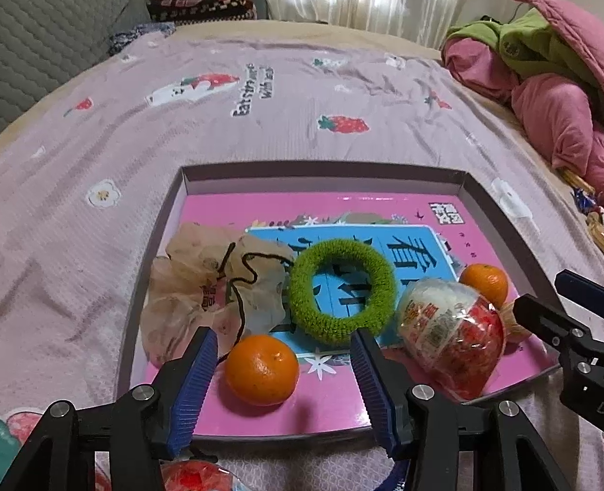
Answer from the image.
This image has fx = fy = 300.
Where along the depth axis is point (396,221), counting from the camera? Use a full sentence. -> Point (396,221) sits 10.6 in from the camera.
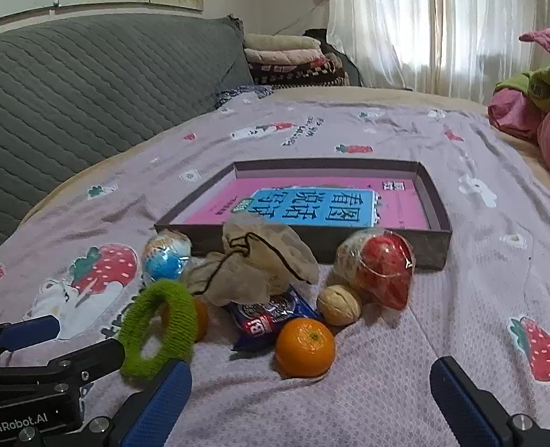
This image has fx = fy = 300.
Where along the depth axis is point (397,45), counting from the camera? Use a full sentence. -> Point (397,45) sits 88.5 in from the camera.
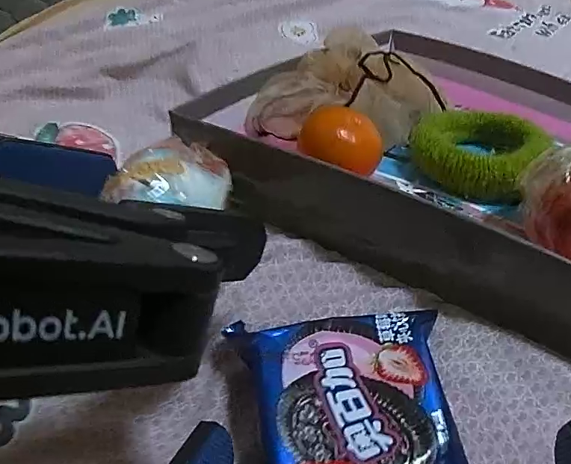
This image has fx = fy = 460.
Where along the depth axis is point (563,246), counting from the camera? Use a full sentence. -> Point (563,246) sits 5.3 in from the camera.
